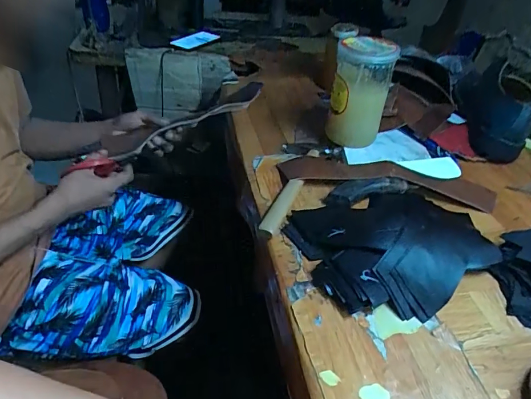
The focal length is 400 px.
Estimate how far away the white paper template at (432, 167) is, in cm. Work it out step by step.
Endpoints: (395, 162), (461, 174)
Actual span ~ 11.1 cm
Span in the image = sqrt((461 - 395)**2 + (174 - 162)**2) = 67 px
Distance = focal length * actual span / span in the image = 400 * 11.1 / 67 = 66.3 cm
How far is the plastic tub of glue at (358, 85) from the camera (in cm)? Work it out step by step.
Endpoints: (369, 36), (352, 148)
Actual span ~ 19.4 cm
Span in the image = sqrt((369 - 352)**2 + (148 - 36)**2) = 113 px
Distance = focal length * actual span / span in the image = 400 * 19.4 / 113 = 68.7 cm
